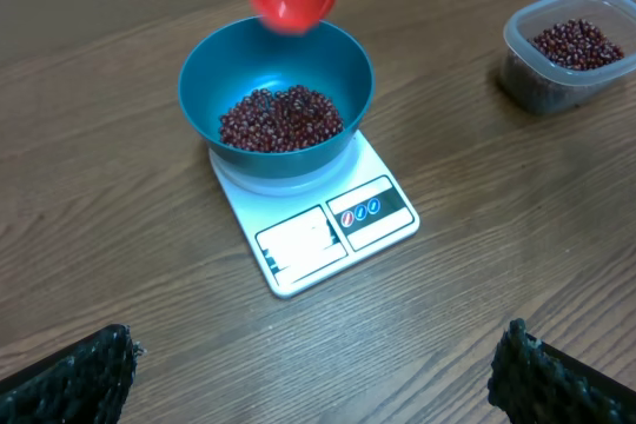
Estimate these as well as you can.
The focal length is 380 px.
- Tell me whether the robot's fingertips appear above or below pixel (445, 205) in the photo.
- Below
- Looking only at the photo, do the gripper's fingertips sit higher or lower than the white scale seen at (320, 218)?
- Lower
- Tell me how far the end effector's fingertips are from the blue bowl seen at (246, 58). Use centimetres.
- Roughly 35.2 centimetres
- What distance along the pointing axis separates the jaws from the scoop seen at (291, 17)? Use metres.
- Roughly 0.239 metres
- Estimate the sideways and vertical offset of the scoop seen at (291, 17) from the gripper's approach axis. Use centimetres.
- 2.1 centimetres left and 7.8 centimetres up
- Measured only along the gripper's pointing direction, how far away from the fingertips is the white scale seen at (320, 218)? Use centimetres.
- Roughly 24.6 centimetres
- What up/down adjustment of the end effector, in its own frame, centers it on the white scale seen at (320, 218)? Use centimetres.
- 8.9 centimetres down
